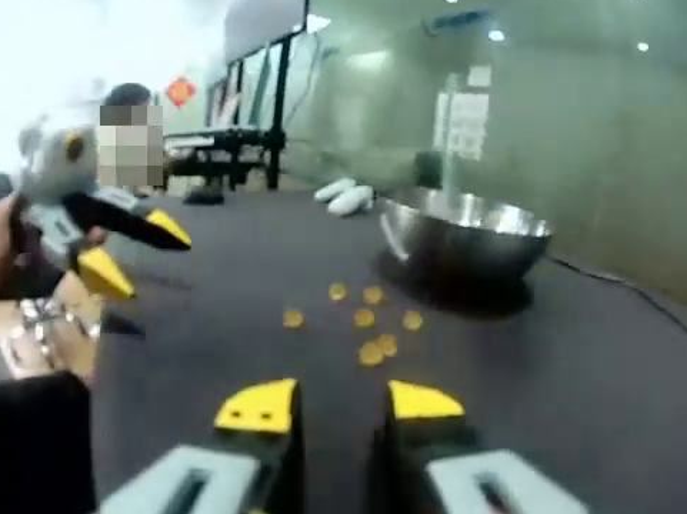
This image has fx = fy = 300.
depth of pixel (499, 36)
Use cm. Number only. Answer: 48.9
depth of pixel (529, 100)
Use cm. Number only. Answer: 48.9
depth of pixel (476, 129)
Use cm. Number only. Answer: 62.4
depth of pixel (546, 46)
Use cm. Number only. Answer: 40.6
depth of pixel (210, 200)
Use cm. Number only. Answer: 58.8
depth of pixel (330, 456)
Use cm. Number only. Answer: 12.5
